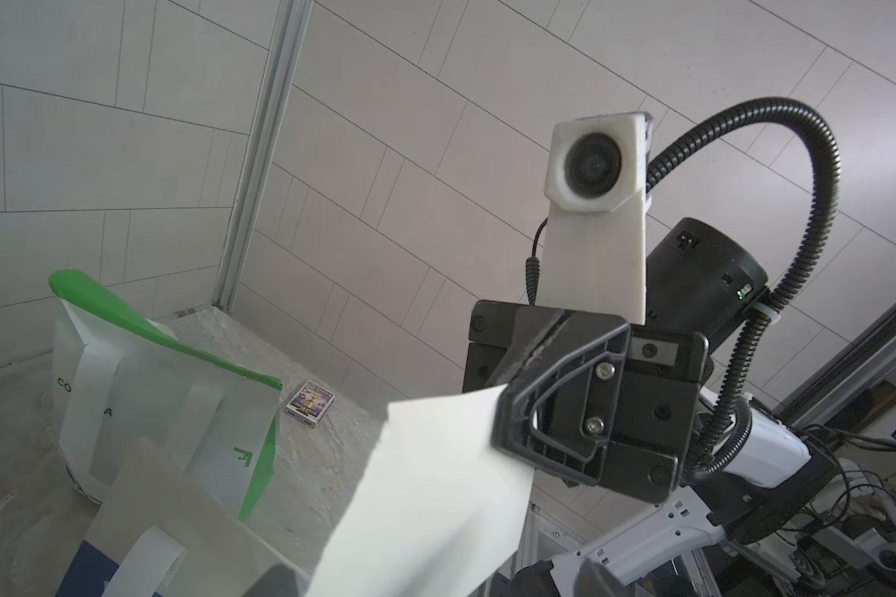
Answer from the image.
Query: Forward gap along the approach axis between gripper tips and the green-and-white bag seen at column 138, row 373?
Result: Roughly 23.2 cm ahead of the tips.
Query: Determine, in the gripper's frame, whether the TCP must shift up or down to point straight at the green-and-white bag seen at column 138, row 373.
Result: Shift down.
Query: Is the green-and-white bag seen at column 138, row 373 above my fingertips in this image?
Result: Yes.
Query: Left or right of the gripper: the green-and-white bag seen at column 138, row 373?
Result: Left, that's it.
